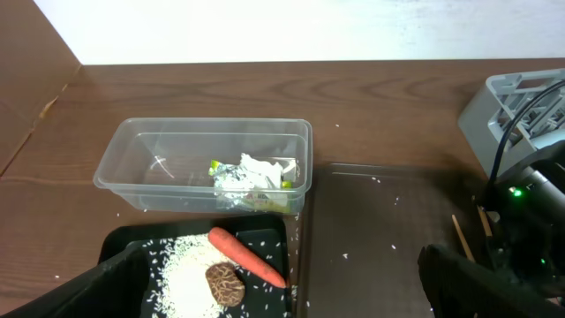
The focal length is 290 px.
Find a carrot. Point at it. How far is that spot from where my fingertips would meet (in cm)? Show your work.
Where the fingertips would meet: pixel (281, 261), depth ≈ 9.5 cm
Carrot: pixel (222, 239), depth ≈ 42.3 cm
Ahead = object depth - fingertip depth = 42.3 - 9.5 = 32.8 cm
Right of the fingertips ≈ -9.0 cm
Down from the fingertips ≈ 8.5 cm
Straight-line distance = √(ahead² + right² + down²) = √(32.8² + (-9.0)² + 8.5²) = 35.1 cm
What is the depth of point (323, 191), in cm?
49.1
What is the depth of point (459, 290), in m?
0.075
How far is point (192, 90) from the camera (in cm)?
66.0
